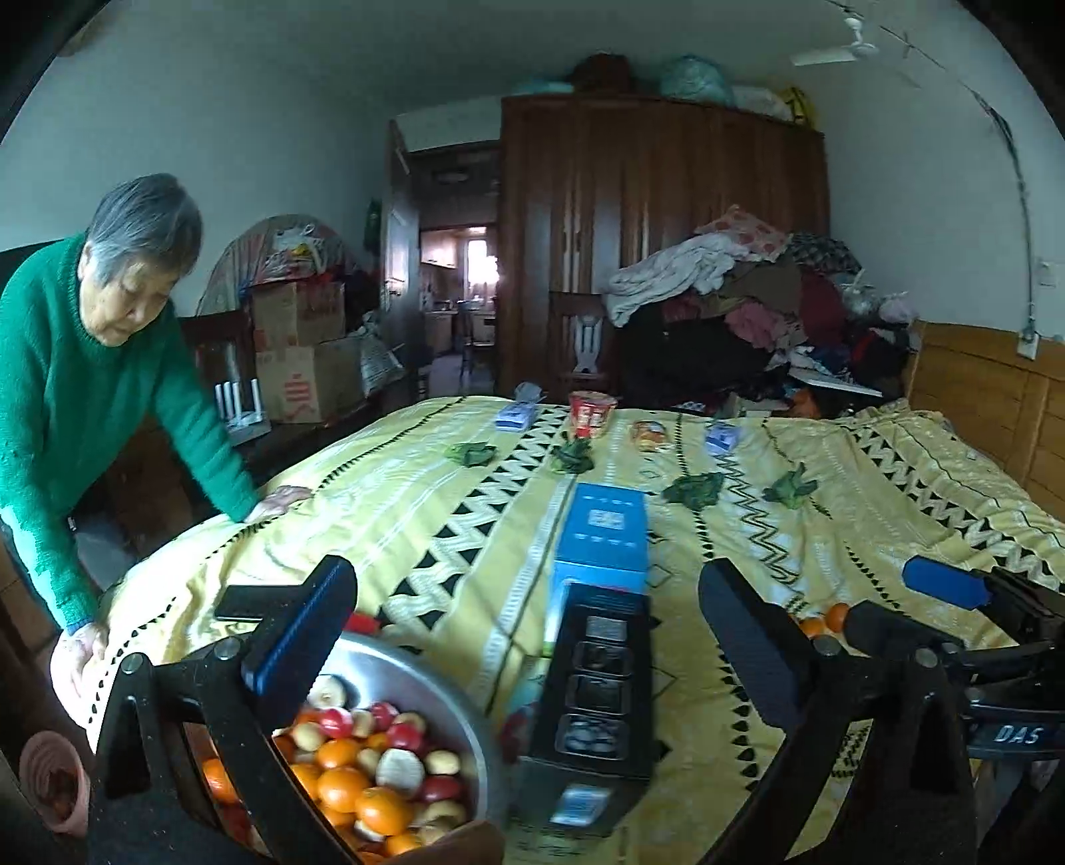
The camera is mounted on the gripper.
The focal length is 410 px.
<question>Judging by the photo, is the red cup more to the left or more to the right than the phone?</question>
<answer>right</answer>
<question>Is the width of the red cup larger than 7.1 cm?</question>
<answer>Yes</answer>
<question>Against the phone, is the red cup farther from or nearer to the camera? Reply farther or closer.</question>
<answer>farther</answer>
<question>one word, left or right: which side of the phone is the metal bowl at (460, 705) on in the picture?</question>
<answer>right</answer>
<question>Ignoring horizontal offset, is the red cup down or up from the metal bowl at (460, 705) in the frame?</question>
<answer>up</answer>
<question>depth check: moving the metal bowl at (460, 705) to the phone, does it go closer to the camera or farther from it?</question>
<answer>farther</answer>
